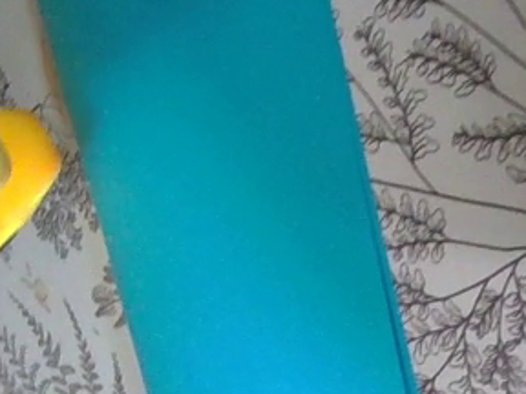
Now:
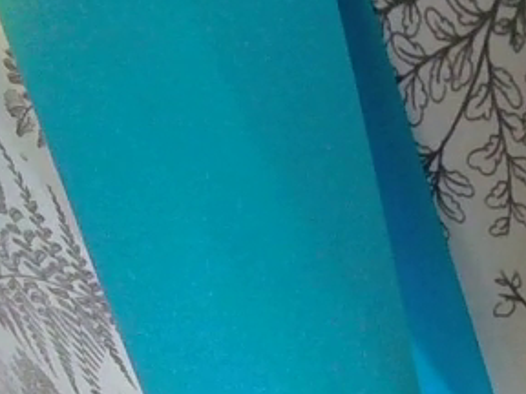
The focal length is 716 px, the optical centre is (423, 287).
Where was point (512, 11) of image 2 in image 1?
[478, 320]
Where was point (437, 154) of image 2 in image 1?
[431, 380]
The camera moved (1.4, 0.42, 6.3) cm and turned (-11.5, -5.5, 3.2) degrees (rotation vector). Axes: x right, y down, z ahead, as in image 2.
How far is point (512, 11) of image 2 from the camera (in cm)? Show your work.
In image 1: (478, 320)
Lens distortion: small
With the camera's turn undone = (478, 320) rotated by (11.5, 5.5, -3.2) degrees = (547, 170)
Shift in y = 170 − 11 = 159 px
Pixels from centre = 170 − 287 = -117 px
Depth = (focal length × move down − pixels from centre × move ahead) ÷ shift = (716 × 0.42 − (-117) × 6.3) ÷ 159 = (300.72 − (-737.1)) ÷ 159 = 1037.82 ÷ 159 = 6.5 cm
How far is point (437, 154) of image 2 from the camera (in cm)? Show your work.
In image 1: (431, 380)
Lens distortion: small
With the camera's turn undone = (431, 380) rotated by (11.5, 5.5, -3.2) degrees = (501, 233)
Shift in y = 233 − 154 = 79 px
Pixels from centre = 233 − 287 = -54 px
Depth = (focal length × move down − pixels from centre × move ahead) ÷ shift = (716 × 0.42 − (-54) × 6.3) ÷ 79 = (300.72 − (-340.2)) ÷ 79 = 640.92 ÷ 79 = 8.1 cm
